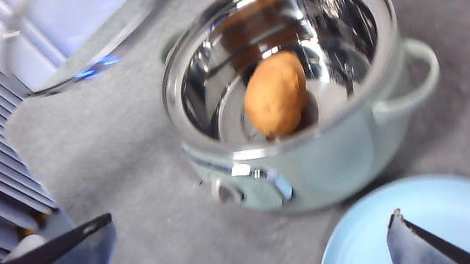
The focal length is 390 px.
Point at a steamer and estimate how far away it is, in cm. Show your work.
Location: (315, 160)
Opposite edges: (195, 169), (395, 10)
Size in the image = sqrt((395 - 195)^2 + (169 - 10)^2) = 256 px
True size ≈ 23.0 cm
Distance = focal length * true size / size in the image = 390 * 23.0 / 256 = 35.0 cm
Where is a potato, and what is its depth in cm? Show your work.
Location: (274, 94)
Opposite edges: (262, 135), (292, 52)
Size in the image = sqrt((292 - 262)^2 + (135 - 52)^2) = 88 px
True size ≈ 9.4 cm
Distance = focal length * true size / size in the image = 390 * 9.4 / 88 = 41.7 cm
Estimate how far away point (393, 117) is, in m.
0.344
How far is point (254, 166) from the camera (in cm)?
33.4
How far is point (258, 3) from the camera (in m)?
0.441
